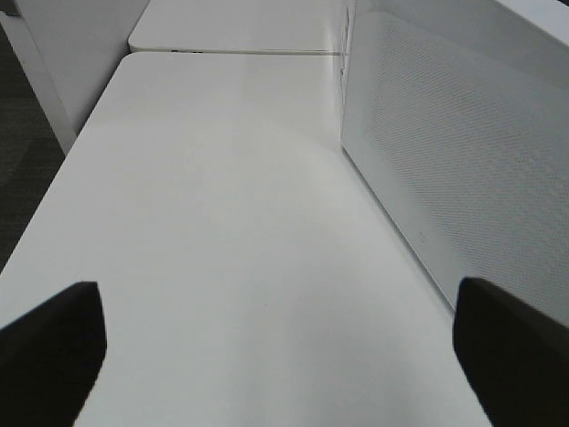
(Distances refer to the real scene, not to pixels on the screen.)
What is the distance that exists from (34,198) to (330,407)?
141.2cm

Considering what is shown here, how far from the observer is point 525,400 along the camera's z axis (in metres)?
0.094

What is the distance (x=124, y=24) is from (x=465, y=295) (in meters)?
0.734

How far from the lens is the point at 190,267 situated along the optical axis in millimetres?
425

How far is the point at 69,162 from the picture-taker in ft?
1.740

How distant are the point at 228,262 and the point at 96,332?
310 mm

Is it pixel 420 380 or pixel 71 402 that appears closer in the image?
pixel 71 402

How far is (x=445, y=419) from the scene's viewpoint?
1.084 ft

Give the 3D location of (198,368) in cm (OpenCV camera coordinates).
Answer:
(-6.7, 12.2, 36.2)

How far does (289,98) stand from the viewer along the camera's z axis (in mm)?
591

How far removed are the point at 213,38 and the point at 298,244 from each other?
1.385 ft

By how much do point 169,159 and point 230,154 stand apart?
71 mm

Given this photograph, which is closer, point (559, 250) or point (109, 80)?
point (559, 250)

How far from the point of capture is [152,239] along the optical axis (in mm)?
449

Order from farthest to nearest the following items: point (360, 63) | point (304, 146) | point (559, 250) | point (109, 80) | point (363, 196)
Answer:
point (109, 80)
point (304, 146)
point (363, 196)
point (360, 63)
point (559, 250)

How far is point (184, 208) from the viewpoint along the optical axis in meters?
0.473

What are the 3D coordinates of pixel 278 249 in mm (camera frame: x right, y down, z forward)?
(-6, 34, 433)

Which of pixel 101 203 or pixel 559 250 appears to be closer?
pixel 559 250

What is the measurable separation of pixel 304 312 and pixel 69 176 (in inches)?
12.39

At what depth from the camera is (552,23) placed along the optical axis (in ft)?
0.739

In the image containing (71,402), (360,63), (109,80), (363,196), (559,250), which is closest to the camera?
(71,402)

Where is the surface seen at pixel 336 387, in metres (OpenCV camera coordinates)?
(0.039, 0.131, 0.348)

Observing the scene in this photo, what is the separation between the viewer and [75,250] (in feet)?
1.458
